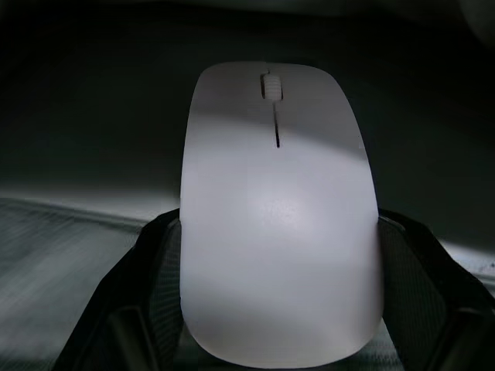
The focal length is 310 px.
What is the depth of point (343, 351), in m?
0.08
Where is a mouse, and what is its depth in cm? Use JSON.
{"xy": [282, 281], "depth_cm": 7.8}
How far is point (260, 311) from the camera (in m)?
0.08
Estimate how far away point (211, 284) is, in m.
0.08
